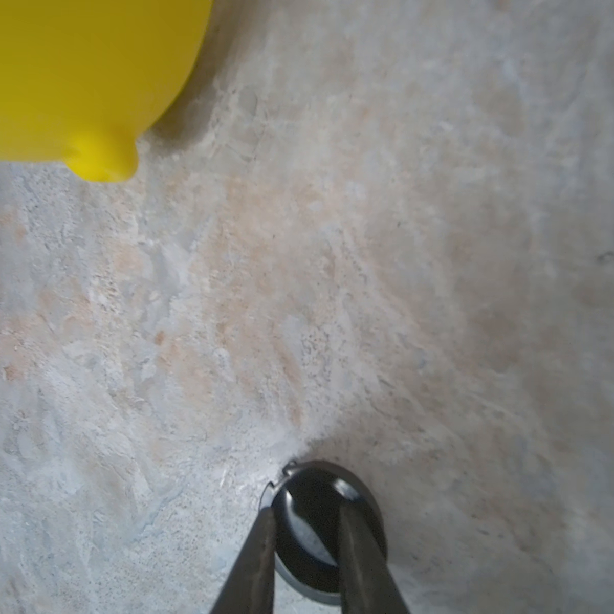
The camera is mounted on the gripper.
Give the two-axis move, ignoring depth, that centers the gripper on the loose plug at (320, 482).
0.3 centimetres to the right / 1.0 centimetres up
